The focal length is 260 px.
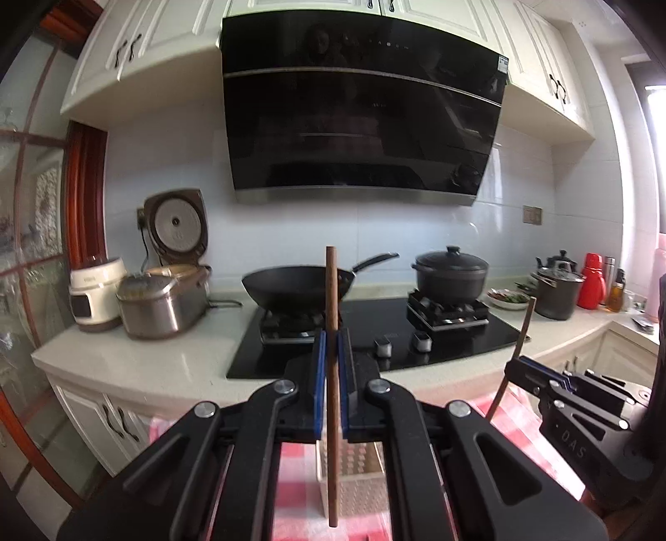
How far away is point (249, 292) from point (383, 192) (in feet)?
1.855

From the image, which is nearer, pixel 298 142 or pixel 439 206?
pixel 298 142

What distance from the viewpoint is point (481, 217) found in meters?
1.014

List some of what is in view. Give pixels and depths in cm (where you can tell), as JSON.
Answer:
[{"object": "red-checked tablecloth", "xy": [521, 429], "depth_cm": 36.3}, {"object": "brown wooden chopstick", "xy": [331, 374]}, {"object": "white perforated basket", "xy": [353, 478], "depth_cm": 21.8}]

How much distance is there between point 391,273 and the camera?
1025 millimetres

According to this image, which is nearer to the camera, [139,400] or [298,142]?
[139,400]

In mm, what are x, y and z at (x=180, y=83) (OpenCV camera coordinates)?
(-519, -651, 582)

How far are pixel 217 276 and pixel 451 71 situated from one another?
1115mm

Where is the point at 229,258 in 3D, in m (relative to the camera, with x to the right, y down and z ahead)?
(-0.398, -0.061, 0.941)

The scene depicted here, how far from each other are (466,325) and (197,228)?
0.936m

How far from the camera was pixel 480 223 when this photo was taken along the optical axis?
102.1 cm

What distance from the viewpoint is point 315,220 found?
3.094ft

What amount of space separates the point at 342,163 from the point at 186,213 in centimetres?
55.7

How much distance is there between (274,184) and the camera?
2.579 feet

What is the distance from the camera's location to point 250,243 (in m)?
0.937

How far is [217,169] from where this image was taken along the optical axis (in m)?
0.855

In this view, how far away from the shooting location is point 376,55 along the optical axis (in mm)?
517
